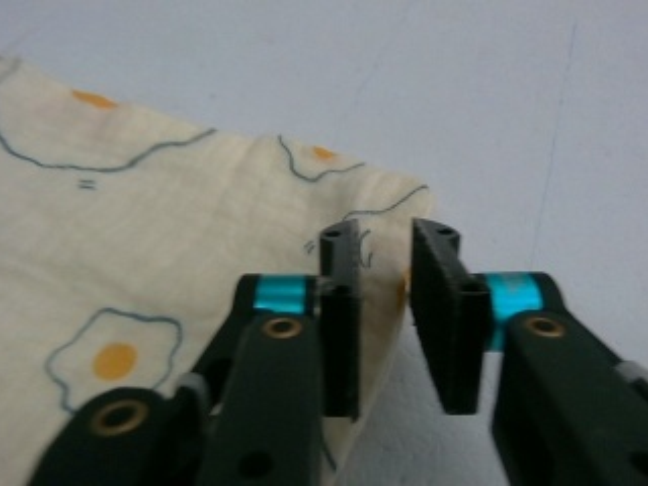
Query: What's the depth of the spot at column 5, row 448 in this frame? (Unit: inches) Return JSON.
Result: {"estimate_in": 3.4}
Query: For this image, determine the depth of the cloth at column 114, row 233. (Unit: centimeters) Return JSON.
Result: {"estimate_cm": 11.5}
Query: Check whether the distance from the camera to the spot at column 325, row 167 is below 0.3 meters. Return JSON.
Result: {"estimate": true}
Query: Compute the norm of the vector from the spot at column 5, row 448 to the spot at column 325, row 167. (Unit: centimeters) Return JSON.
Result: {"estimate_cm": 10.2}
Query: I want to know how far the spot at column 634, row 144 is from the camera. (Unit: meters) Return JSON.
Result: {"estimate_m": 0.156}
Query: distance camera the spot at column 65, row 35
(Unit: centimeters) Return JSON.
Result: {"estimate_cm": 18.2}
